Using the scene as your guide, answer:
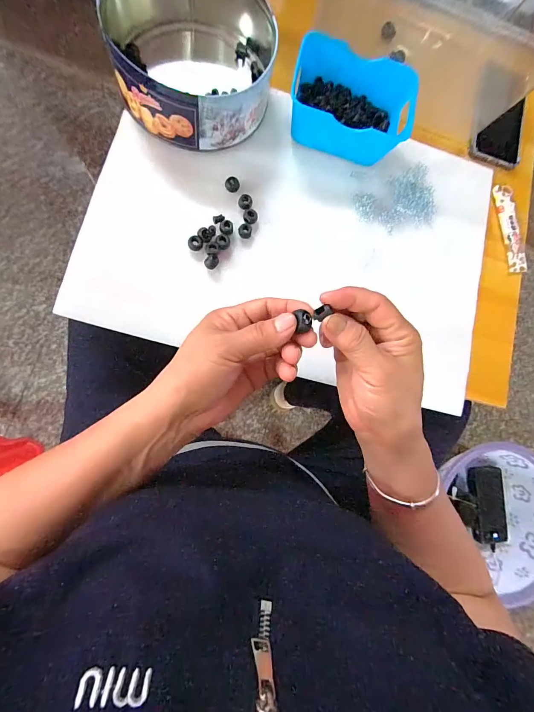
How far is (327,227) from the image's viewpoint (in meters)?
0.44

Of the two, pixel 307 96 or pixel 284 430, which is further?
pixel 284 430

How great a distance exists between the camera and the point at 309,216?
0.43m

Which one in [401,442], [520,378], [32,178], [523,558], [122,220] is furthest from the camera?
[520,378]

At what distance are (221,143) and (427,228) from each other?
0.30 m

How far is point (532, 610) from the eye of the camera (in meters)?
0.95

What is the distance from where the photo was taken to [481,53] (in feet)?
1.70

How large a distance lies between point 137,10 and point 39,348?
2.488ft

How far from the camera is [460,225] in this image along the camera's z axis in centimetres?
45.8

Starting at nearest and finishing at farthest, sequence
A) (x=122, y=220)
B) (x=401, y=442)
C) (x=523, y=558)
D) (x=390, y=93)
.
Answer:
(x=401, y=442) < (x=122, y=220) < (x=390, y=93) < (x=523, y=558)

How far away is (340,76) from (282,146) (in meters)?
0.11

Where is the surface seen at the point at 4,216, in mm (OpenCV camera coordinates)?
(-714, -380, 880)

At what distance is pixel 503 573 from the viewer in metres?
0.68

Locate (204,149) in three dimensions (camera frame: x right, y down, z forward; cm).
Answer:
(-7.7, -25.6, 40.0)

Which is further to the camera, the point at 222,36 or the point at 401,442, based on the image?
the point at 222,36

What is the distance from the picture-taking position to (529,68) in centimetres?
48.2

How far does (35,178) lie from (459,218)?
3.499 ft

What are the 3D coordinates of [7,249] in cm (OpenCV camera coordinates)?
(-69.2, -28.4, 86.2)

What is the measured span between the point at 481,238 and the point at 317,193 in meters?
0.25

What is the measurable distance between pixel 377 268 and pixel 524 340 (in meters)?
0.88

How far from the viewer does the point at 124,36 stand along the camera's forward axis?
0.37 metres

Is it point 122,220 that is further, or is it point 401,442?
point 122,220

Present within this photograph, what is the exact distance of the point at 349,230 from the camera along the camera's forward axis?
1.433 feet
